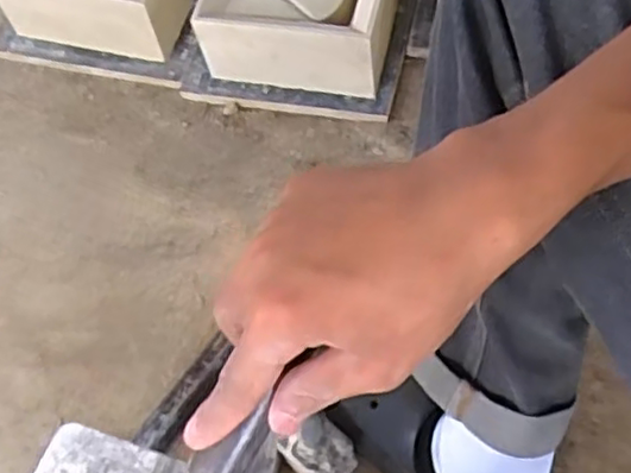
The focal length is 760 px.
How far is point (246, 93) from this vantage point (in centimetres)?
89.1

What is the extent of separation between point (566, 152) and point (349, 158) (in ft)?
1.968

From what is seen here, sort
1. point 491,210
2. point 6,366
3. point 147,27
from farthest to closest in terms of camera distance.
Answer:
point 147,27 → point 6,366 → point 491,210

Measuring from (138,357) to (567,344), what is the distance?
16.73 inches

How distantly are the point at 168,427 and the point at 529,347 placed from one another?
0.360 meters

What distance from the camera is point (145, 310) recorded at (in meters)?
0.785

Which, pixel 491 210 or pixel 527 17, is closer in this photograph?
pixel 491 210

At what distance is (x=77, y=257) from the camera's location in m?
0.832

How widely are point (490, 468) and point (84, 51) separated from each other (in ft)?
2.222

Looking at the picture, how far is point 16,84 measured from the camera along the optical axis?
3.062 ft

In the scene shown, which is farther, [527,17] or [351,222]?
[527,17]

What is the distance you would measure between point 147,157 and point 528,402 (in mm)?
537

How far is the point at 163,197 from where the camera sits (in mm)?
850

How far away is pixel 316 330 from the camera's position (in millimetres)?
274

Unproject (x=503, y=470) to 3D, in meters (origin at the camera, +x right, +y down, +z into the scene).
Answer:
(0.134, 0.166, 0.551)

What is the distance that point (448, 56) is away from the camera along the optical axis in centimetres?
42.3

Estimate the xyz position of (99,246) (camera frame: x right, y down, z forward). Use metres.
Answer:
(-0.233, 0.010, 0.835)

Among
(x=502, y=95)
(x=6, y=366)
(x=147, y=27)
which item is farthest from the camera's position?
(x=147, y=27)

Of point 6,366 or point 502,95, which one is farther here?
point 6,366

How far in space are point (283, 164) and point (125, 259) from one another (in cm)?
19.9

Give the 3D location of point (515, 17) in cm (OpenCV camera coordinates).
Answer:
(9.8, -10.7, 36.5)

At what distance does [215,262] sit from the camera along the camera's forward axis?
0.802 meters

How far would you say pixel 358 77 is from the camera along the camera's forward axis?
84.9cm
